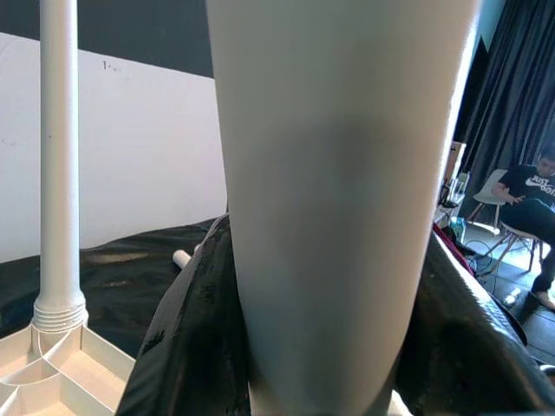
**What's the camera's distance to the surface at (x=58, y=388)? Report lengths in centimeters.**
approx. 34.6 cm

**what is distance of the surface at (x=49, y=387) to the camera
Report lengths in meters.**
approx. 0.340 m

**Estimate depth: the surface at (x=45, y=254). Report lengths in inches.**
approx. 14.3 in

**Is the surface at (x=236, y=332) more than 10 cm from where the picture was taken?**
no

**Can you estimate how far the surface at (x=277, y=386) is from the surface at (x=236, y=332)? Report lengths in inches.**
approx. 0.5 in

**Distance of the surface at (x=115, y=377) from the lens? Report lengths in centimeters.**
approx. 40.0 cm

